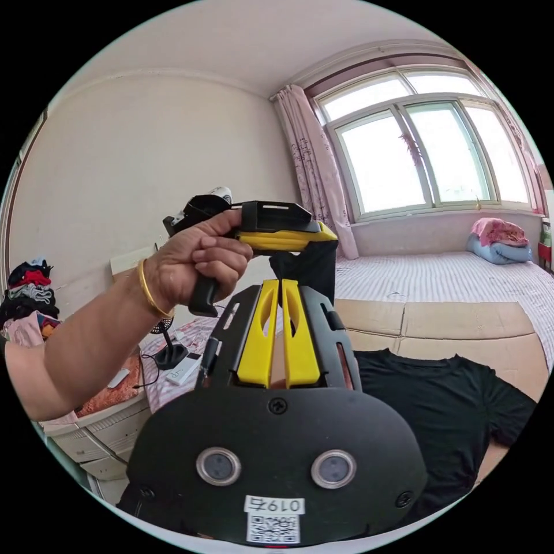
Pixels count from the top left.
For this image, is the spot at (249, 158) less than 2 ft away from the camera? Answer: no
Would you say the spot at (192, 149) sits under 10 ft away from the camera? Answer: yes
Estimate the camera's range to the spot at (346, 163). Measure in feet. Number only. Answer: 6.8
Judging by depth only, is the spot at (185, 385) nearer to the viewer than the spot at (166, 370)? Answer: yes
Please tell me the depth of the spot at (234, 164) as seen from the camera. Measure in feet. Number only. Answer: 5.4
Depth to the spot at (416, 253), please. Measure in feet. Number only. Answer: 5.3
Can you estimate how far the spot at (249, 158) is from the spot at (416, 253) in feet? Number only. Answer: 8.3
